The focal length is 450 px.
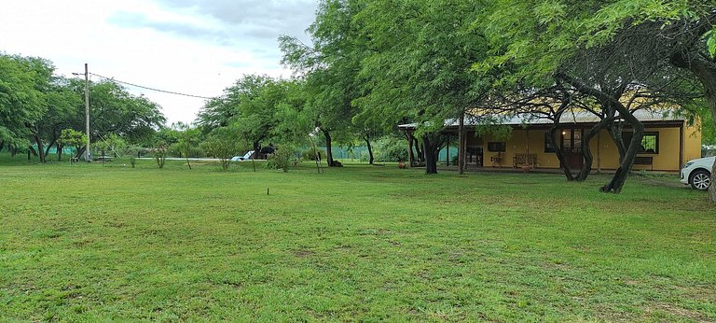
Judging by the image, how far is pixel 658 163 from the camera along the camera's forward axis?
20.3 metres

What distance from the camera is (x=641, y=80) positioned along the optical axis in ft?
31.3

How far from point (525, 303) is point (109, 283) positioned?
10.6 feet

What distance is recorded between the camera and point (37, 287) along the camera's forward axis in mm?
3508

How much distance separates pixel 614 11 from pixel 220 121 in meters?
38.1

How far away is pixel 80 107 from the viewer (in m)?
31.7

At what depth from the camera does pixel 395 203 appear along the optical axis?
8.96 m

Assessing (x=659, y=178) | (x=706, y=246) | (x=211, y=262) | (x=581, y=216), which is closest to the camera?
(x=211, y=262)

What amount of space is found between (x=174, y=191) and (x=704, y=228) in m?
10.3

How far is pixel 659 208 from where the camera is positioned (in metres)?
8.18

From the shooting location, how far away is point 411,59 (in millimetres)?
10117

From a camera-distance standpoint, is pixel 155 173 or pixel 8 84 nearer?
pixel 155 173

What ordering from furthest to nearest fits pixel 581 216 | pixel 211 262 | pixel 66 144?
pixel 66 144 → pixel 581 216 → pixel 211 262

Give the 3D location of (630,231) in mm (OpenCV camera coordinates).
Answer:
(3620, 922, 5949)

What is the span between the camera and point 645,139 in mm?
20922

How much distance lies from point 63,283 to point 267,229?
2.66 m

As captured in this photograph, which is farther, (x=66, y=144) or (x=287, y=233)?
(x=66, y=144)

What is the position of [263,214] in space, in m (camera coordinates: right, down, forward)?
(-1.55, 0.87, 7.36)

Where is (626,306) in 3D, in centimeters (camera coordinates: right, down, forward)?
(187, 101, 312)

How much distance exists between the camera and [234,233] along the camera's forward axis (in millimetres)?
5691

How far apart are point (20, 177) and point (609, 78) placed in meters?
17.5

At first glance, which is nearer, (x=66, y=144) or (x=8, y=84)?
(x=8, y=84)

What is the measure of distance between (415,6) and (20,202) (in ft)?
31.1
